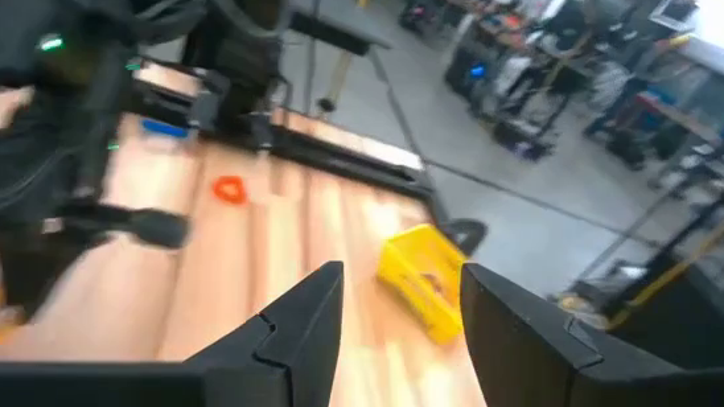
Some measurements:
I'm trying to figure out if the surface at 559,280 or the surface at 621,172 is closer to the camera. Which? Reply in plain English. Of the surface at 621,172 and the surface at 559,280, the one nearer the lens is the surface at 559,280.
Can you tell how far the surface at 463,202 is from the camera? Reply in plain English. The distance from the camera to the surface at 463,202 comes out to 2.88 m.
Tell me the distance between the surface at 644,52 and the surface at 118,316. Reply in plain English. The 3D distance between the surface at 644,52 and the surface at 118,316 comes to 6.27 m.
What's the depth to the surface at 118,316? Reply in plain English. The estimated depth of the surface at 118,316 from the camera is 0.38 m.
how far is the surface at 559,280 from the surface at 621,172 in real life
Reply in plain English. Taking depth into account, the surface at 621,172 and the surface at 559,280 are 3.61 m apart.
